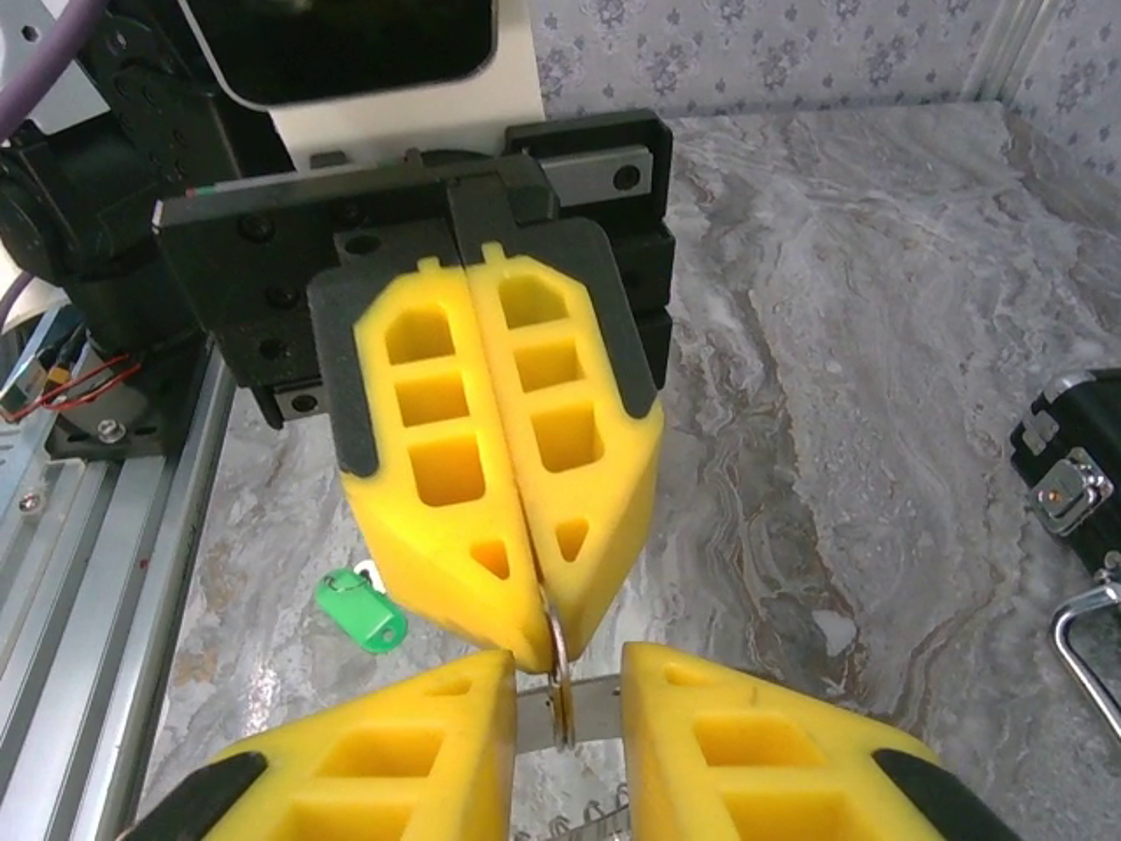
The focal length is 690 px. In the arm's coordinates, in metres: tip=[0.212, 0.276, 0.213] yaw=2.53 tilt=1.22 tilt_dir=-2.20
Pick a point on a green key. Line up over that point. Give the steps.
Green key: pixel (363, 612)
Spot straight below the gripper: (570, 680)
Gap right in the image ≈ -0.083 m
Gap up in the image ≈ 0.114 m
Image right, in the arm's axes = (cos(yaw), sin(yaw)) = (cos(2.53), sin(2.53)) = (-0.819, 0.574)
Image up, in the arm's axes = (-sin(yaw), cos(yaw)) = (-0.574, -0.819)
Move = gap right × image right + gap up × image up = -0.083 × (-0.819, 0.574) + 0.114 × (-0.574, -0.819) = (0.003, -0.141) m
Target = tip + move = (0.212, 0.276) + (0.003, -0.141) = (0.215, 0.135) m
Length of the move = √(0.003² + (-0.141)²) = 0.141 m
Lined up to begin with (within 0.02 m)? 0.141 ≥ 0.02, so no
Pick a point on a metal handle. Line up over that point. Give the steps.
Metal handle: pixel (1072, 608)
Spot straight below the gripper: (570, 680)
Gap right in the image ≈ 0.229 m
Gap up in the image ≈ 0.107 m
Image right, in the arm's axes = (cos(yaw), sin(yaw)) = (cos(2.53), sin(2.53)) = (-0.819, 0.574)
Image up, in the arm's axes = (-sin(yaw), cos(yaw)) = (-0.574, -0.819)
Move = gap right × image right + gap up × image up = 0.229 × (-0.819, 0.574) + 0.107 × (-0.574, -0.819) = (-0.249, 0.044) m
Target = tip + move = (0.212, 0.276) + (-0.249, 0.044) = (-0.037, 0.320) m
Length of the move = √((-0.249)² + 0.044²) = 0.253 m
Lined up to begin with (within 0.02 m)? 0.253 ≥ 0.02, so no
